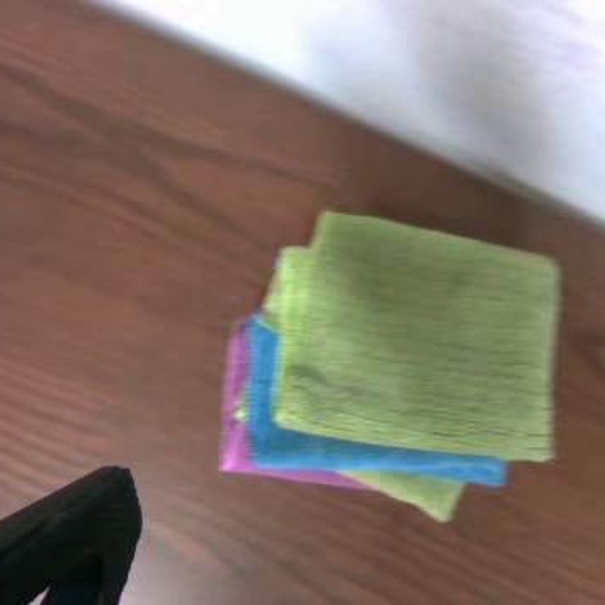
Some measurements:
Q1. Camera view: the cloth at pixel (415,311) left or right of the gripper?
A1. right

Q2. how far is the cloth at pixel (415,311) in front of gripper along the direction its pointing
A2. approx. 201 mm

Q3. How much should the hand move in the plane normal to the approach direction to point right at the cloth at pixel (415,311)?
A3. 18 mm to the right, 66 mm down

